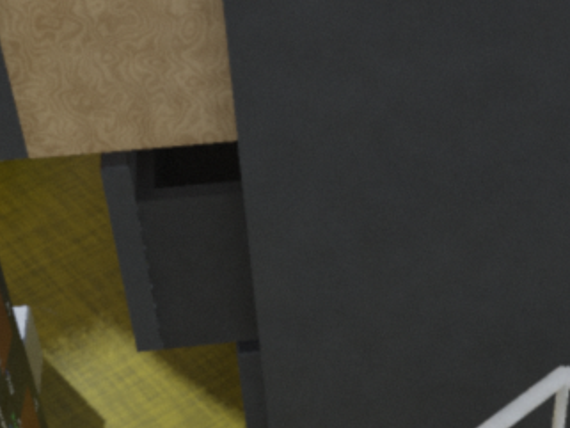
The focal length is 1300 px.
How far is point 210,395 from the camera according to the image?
2.532 feet

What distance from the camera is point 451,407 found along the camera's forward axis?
0.66 metres

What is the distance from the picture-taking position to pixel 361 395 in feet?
2.12

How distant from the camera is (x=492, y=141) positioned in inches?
21.59

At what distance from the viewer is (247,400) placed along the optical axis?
65.5 centimetres

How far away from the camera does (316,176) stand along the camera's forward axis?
1.817 feet

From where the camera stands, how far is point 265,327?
0.61m

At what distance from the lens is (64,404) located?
0.77 m

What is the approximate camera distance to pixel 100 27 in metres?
0.51
